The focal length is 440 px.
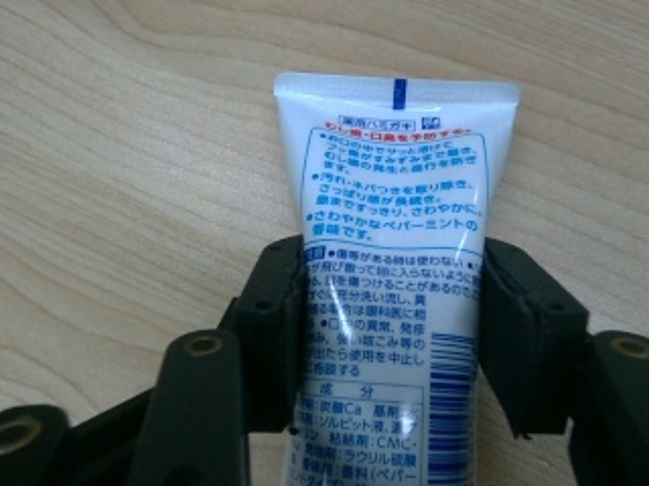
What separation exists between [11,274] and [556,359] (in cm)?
13.8

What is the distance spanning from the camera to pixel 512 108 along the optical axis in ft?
0.303

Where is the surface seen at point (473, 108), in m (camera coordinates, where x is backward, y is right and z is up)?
(-0.092, 0.032, 0.029)

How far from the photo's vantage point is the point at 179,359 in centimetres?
6.5

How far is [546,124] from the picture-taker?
0.382ft

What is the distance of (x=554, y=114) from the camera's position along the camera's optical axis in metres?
0.117

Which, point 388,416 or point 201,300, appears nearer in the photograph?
point 388,416

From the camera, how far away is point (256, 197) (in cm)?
12.3

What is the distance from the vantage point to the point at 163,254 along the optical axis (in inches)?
4.86

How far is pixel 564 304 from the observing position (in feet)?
0.216

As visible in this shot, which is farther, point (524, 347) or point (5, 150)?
point (5, 150)

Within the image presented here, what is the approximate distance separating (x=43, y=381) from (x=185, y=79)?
0.092m

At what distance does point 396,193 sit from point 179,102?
0.257 feet

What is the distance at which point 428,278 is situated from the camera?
0.261 ft

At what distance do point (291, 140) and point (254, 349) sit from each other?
0.156 ft

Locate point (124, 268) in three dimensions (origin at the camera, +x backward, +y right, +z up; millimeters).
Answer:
(-124, -55, -7)

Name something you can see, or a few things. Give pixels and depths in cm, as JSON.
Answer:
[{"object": "wooden table", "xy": [71, 152], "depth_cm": 13.2}]

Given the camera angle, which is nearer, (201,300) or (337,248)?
(337,248)
